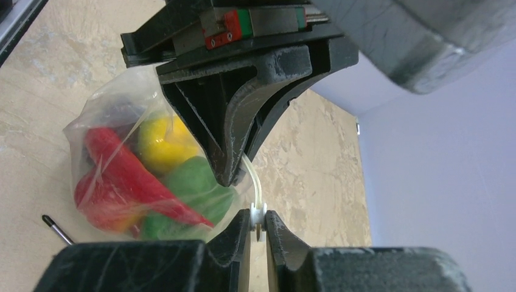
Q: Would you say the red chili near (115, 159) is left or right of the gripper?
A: Left
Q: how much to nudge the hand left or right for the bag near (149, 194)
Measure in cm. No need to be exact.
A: Left: 9 centimeters
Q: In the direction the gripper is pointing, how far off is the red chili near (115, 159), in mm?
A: ~78 millimeters
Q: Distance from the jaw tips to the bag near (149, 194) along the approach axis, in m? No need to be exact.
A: ~0.05 meters
